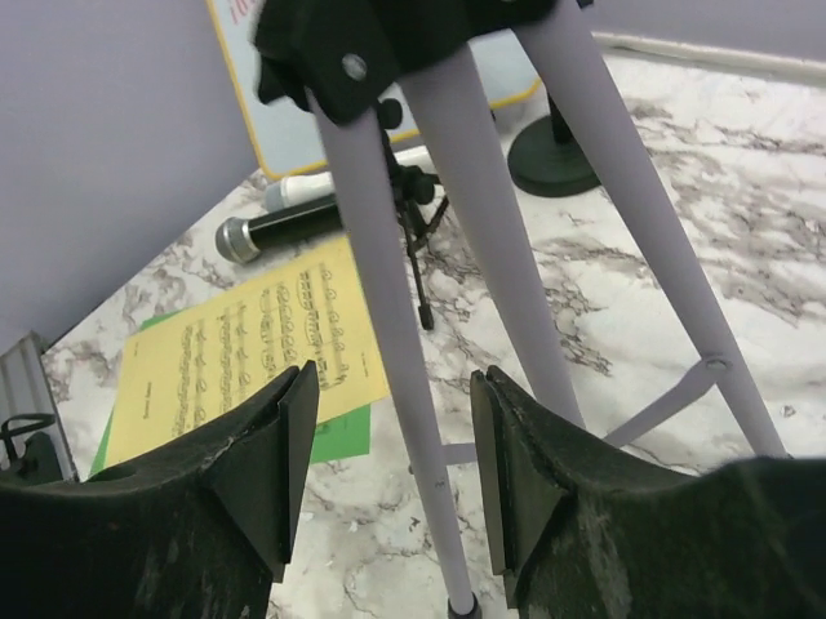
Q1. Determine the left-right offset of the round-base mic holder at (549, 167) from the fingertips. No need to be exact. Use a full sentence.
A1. Centering the tool tip on the round-base mic holder at (549, 167) calls for a sideways translation of 130 mm right.

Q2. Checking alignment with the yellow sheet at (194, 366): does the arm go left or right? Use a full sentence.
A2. Aligning the TCP with the yellow sheet at (194, 366) requires a shift to the left.

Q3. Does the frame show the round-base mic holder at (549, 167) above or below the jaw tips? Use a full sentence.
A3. In the frame, the round-base mic holder at (549, 167) is above the jaw tips.

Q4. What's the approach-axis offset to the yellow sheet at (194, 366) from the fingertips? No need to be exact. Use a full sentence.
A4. The approach-axis offset between the TCP and the yellow sheet at (194, 366) is 209 mm.

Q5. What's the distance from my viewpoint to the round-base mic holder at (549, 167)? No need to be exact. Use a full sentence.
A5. The camera sees the round-base mic holder at (549, 167) at a depth of 468 mm.

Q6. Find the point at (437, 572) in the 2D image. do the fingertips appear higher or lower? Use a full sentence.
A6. In the 2D image, the fingertips appear higher than the point at (437, 572).

